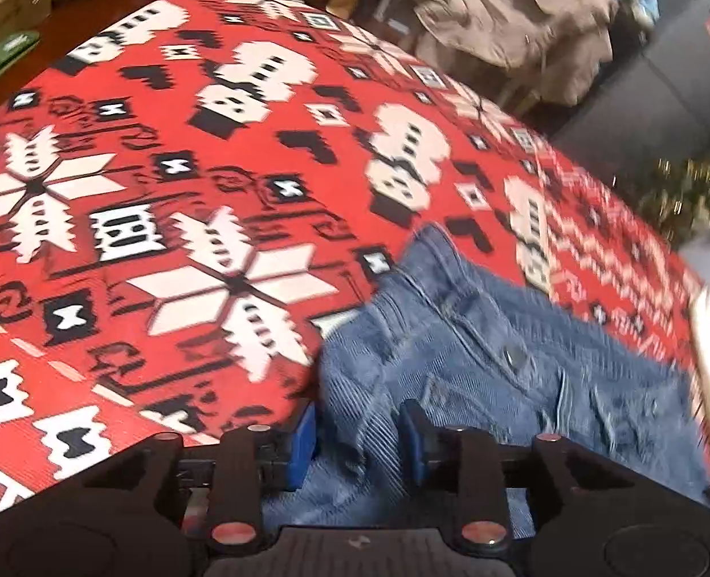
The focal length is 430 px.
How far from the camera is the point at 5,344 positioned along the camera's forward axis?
14.0 cm

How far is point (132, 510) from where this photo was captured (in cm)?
5.9

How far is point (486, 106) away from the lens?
443 millimetres

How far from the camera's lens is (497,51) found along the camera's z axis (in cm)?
88.7

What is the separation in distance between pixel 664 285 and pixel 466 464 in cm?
52.6

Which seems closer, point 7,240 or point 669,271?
point 7,240

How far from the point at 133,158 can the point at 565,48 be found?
1.12 m

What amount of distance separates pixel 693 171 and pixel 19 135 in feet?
6.04

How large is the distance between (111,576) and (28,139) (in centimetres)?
25.5

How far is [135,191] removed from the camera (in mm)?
206

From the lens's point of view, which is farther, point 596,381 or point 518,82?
point 518,82

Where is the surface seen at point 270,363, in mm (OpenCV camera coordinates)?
(-40, 35, 194)

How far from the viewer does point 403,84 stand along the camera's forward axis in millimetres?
383

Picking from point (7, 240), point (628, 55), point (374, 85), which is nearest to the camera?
point (7, 240)

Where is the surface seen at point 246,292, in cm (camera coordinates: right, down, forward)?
(-5.4, 0.2, 20.6)

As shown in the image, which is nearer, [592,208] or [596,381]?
[596,381]

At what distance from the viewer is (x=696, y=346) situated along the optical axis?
400 mm

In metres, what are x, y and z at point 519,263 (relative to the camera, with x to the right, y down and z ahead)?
(0.128, -0.020, 0.314)

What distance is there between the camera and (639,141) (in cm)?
140.3

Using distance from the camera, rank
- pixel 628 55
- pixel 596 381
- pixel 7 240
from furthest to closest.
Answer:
pixel 628 55 → pixel 596 381 → pixel 7 240

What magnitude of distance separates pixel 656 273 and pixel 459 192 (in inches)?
13.14

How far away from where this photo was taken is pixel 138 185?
0.21m

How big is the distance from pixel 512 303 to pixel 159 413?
216 millimetres
